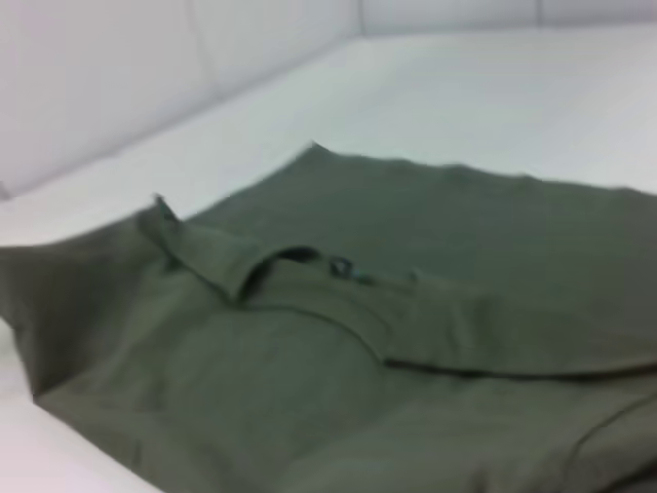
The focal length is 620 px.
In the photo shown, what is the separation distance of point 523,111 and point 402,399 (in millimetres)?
468

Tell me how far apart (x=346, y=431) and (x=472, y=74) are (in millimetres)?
676

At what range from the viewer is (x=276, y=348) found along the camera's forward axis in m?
0.41

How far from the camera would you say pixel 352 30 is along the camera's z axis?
1277mm

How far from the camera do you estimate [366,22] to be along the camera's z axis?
4.161 feet

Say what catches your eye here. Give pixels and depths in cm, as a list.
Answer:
- pale wall (124,72): 94.7 cm
- shirt (339,390): 36.3 cm

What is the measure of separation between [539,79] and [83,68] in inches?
24.84

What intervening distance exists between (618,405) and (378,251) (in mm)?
227

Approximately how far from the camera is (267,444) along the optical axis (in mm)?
339

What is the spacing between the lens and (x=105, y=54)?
3.020 feet

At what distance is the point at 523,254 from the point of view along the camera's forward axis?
1.465ft

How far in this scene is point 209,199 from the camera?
0.69 m

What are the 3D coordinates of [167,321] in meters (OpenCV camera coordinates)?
(-0.120, 0.053, 0.450)

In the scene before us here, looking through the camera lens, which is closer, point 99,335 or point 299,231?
point 99,335

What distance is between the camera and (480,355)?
1.192 ft

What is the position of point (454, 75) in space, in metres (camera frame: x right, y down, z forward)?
(0.174, -0.250, 0.906)

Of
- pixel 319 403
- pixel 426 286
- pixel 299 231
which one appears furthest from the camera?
pixel 299 231

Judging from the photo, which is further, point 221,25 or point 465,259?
point 221,25
